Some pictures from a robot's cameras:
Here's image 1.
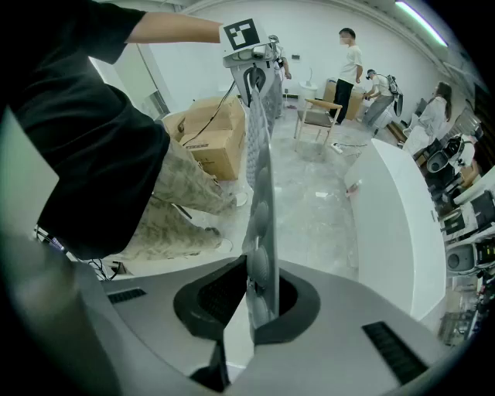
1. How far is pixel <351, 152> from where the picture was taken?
1384 millimeters
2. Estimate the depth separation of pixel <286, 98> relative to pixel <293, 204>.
1323 millimeters
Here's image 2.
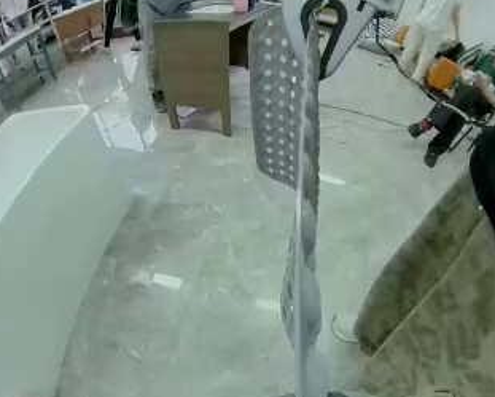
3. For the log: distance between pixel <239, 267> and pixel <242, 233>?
187 millimeters
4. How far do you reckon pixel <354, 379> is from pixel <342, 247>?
655 millimeters
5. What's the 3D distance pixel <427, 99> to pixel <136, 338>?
3544 millimeters
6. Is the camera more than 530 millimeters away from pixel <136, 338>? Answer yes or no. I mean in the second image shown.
yes
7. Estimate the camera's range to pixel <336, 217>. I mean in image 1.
984 millimeters
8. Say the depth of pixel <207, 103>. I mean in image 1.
1026 millimeters
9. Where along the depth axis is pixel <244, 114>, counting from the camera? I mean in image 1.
1247 millimeters
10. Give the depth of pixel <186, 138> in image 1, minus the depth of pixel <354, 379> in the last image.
389 millimeters
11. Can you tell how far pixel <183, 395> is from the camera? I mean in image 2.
751 millimeters
